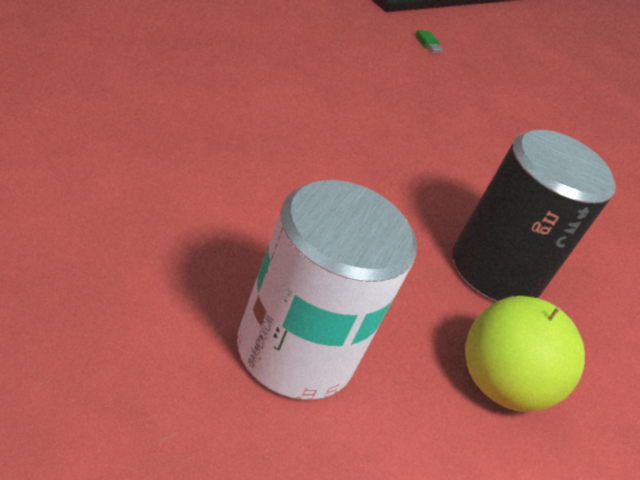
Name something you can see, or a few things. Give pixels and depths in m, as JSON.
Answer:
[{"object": "can", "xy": [532, 215], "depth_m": 0.495}]

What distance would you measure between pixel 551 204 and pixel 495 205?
0.04 metres

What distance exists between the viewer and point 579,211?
1.596 feet

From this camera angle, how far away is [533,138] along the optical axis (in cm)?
51.2

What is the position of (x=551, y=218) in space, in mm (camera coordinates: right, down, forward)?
(151, -14, 491)

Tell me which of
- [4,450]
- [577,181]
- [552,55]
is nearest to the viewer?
[4,450]

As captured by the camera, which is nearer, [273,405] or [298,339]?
[298,339]

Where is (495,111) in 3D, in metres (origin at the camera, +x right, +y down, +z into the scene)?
(0.177, -0.130, 0.764)

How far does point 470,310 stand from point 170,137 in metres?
0.26

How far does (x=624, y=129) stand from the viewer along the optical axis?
32.38 inches

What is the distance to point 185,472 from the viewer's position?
383 millimetres

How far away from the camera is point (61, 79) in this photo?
58.8 cm

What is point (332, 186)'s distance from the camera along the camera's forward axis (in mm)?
406

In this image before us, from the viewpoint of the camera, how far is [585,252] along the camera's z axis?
630 mm

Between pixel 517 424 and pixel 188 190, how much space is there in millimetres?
272

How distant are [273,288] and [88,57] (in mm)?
331

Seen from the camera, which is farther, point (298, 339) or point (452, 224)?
point (452, 224)

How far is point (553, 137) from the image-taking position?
0.52 m
